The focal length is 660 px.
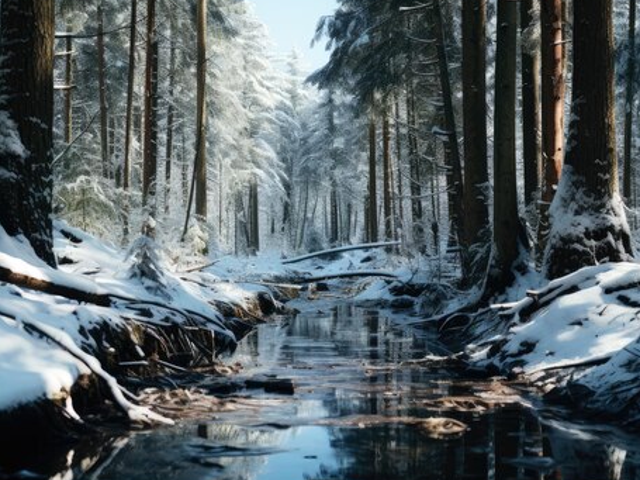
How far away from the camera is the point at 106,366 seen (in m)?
6.22

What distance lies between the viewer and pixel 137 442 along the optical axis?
4.44 metres

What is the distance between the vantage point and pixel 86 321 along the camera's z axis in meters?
6.23

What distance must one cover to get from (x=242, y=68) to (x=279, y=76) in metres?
20.2

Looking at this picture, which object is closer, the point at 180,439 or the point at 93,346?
the point at 180,439

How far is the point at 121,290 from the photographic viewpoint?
781cm

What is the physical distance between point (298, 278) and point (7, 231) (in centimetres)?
2078

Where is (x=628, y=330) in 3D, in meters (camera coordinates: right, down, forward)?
(3.09, 0.90, 6.61)

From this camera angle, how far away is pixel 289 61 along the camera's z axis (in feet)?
199

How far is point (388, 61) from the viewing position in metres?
18.1

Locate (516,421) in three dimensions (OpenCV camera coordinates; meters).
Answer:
(1.54, 1.42, 5.16)

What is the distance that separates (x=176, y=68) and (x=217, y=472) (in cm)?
2210

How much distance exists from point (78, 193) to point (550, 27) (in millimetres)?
11225

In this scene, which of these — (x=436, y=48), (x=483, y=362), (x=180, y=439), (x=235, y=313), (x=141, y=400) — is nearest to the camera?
(x=180, y=439)

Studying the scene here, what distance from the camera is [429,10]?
1738cm

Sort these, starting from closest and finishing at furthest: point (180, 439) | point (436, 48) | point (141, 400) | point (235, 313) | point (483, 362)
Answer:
point (180, 439)
point (141, 400)
point (483, 362)
point (235, 313)
point (436, 48)

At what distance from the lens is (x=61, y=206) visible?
15.8 metres

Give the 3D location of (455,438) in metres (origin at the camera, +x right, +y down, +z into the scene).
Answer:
(0.94, 1.38, 4.60)

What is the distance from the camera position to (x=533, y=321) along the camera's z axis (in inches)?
305

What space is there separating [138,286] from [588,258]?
5819 millimetres

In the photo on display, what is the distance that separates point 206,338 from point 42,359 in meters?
4.15

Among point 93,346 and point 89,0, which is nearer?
point 93,346

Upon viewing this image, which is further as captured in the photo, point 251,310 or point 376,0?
point 376,0
